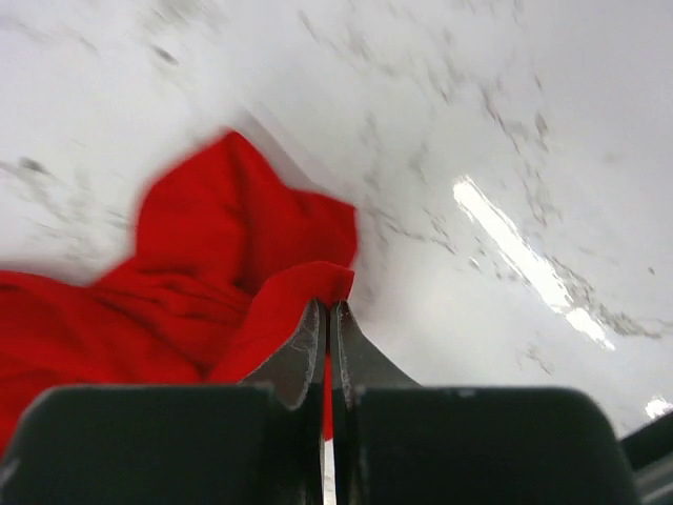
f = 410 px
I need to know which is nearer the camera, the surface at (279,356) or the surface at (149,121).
Pretty sure it's the surface at (279,356).
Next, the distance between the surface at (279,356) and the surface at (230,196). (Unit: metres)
Approximately 0.164 m.
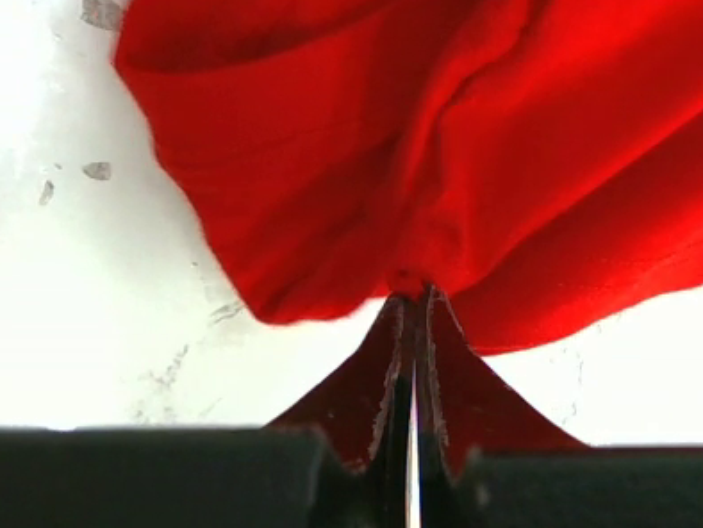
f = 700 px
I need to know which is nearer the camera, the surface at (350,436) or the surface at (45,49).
Pretty sure it's the surface at (350,436).
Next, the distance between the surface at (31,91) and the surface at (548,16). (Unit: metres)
Approximately 0.107 m.
